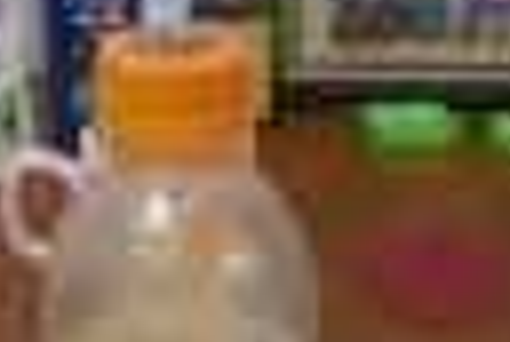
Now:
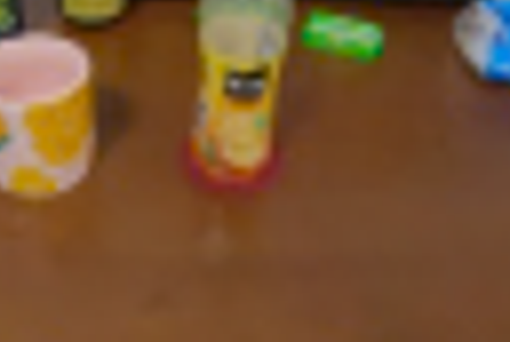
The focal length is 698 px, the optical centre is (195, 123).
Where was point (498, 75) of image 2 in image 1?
out of view
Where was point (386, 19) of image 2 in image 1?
out of view
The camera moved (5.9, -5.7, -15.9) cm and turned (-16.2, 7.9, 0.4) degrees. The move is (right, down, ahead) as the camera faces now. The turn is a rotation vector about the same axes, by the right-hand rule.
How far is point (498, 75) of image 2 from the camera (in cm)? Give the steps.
In image 1: out of view, so can't triangulate
Depth by eye: about 70.2 cm
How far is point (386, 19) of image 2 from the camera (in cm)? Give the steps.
In image 1: out of view, so can't triangulate
Depth by eye: about 80.6 cm
